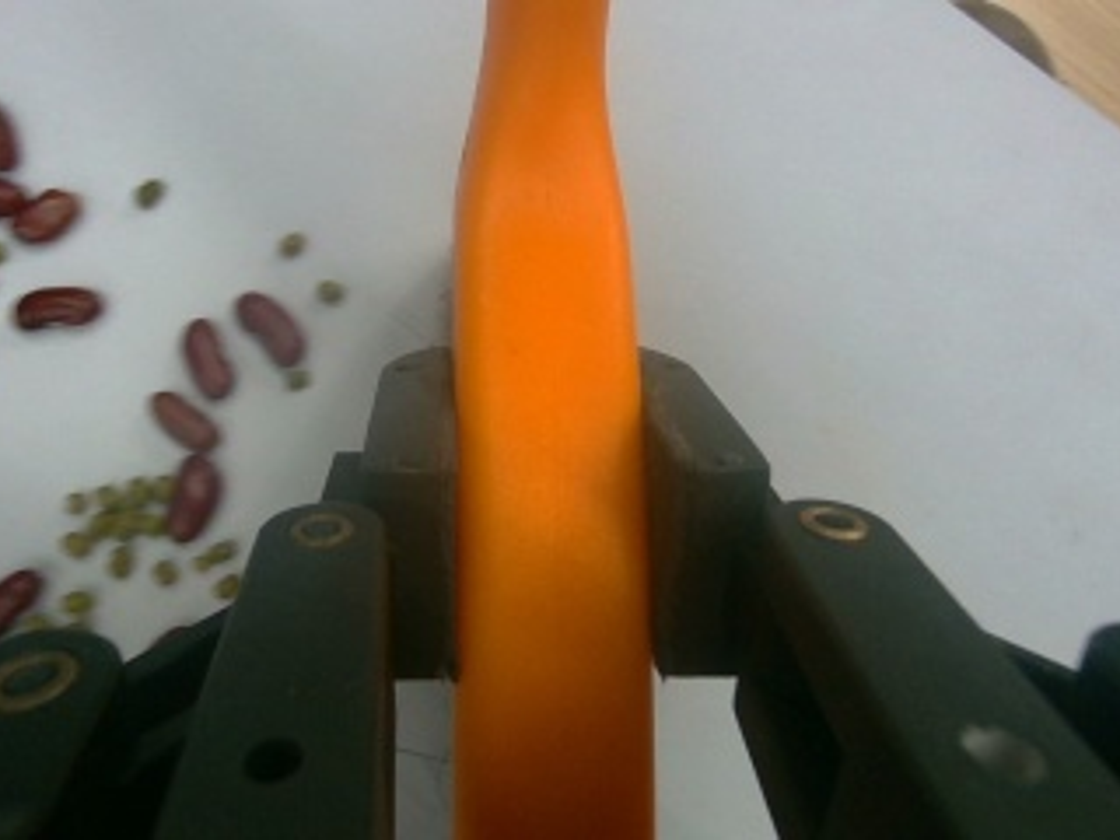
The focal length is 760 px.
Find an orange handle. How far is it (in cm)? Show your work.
Pixel: (551, 502)
Endpoints: (460, 420), (638, 420)
Size in the image = 638 - 460 = 178 px
True size ≈ 2.0 cm
Distance from the camera = focal length * true size / size in the image = 760 * 2.0 / 178 = 8.5 cm
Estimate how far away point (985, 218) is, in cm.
19.8
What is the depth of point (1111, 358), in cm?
19.6
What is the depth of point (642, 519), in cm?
8.3
